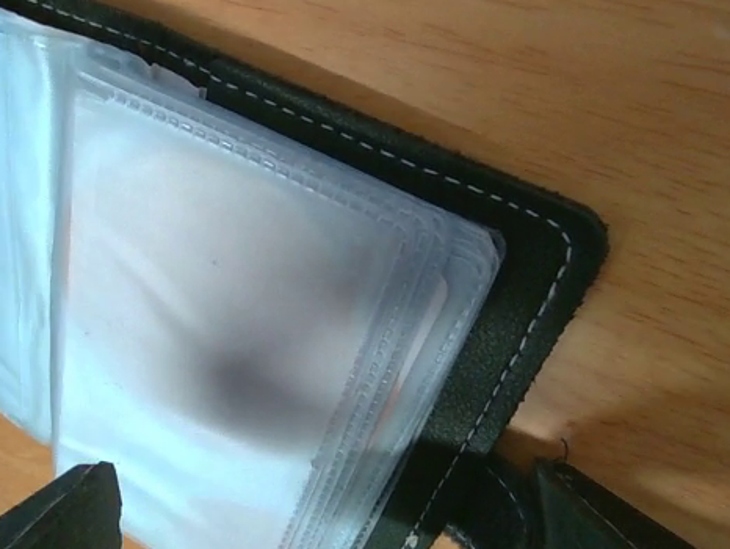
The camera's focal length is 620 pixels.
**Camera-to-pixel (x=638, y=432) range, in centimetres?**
8.7cm

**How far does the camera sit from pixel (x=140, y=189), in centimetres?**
9.1cm

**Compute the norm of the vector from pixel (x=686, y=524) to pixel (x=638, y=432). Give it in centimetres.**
1.6cm

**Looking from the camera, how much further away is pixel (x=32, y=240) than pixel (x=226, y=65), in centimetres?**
2.5cm

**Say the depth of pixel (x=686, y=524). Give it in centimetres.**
9.0cm

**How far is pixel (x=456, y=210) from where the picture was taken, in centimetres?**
7.8cm

